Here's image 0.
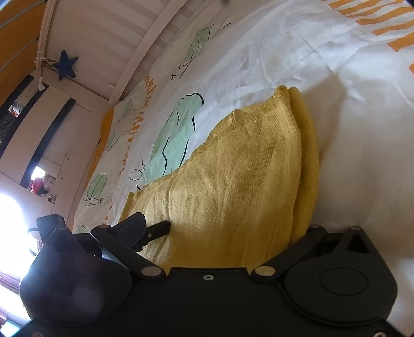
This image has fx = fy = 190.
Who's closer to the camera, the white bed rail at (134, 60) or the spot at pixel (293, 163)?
the spot at pixel (293, 163)

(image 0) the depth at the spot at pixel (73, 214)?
0.879 m

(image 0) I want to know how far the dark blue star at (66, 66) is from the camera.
0.909 m

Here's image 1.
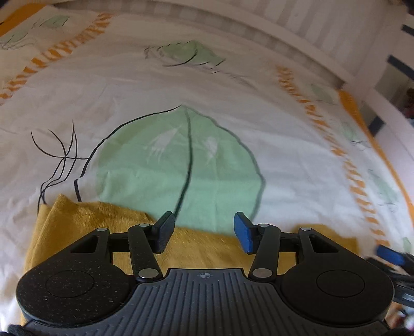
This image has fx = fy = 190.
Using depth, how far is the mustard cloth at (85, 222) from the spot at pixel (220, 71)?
0.493 m

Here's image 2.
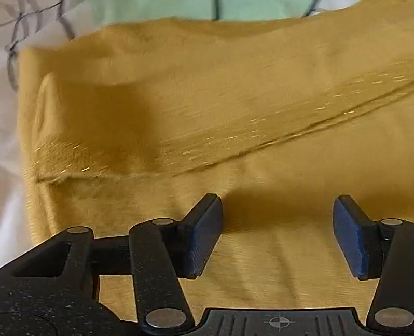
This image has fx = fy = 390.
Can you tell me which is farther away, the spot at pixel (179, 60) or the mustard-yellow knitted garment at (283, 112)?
the spot at pixel (179, 60)

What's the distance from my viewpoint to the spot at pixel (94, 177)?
0.173 m

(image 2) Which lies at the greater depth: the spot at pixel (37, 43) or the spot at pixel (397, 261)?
the spot at pixel (37, 43)

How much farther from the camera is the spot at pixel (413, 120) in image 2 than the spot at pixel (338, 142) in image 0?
0.084 m

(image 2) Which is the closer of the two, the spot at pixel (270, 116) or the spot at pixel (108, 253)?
the spot at pixel (108, 253)

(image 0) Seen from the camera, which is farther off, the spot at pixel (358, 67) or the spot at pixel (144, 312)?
the spot at pixel (358, 67)

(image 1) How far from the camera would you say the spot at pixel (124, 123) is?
0.258 m

